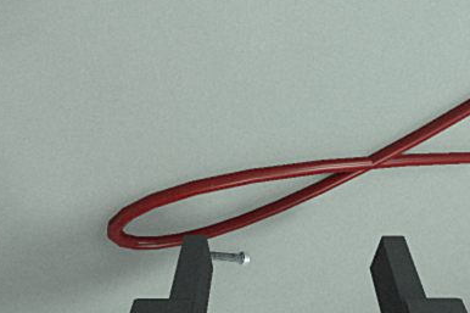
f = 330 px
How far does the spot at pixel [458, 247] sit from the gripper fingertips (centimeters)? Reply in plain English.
The separation between the fingertips and the spot at pixel [458, 247] measures 23.7 cm.

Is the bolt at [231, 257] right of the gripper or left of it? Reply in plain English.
Relative to the end effector, the bolt at [231, 257] falls on the left.

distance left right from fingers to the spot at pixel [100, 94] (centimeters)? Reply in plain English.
Measured sideways from the fingers, the position of the spot at pixel [100, 94] is 6.0 cm left.

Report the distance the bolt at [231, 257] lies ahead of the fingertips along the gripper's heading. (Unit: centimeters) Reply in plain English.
Only counting the approach direction, the bolt at [231, 257] is forward of the fingertip plane by 2.7 cm.

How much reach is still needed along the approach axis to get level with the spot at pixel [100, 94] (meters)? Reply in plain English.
Ignoring sideways offset, the spot at pixel [100, 94] is ahead of the fingertips along the gripper's axis by 0.009 m.

